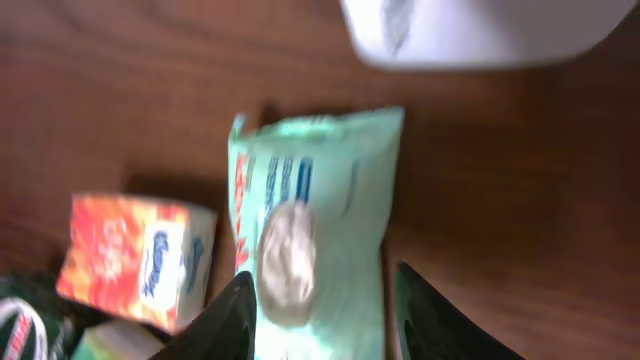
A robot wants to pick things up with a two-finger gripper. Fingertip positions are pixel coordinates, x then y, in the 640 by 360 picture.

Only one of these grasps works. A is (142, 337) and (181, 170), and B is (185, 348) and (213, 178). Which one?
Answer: B

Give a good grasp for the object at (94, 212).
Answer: [[105, 188], [226, 262]]

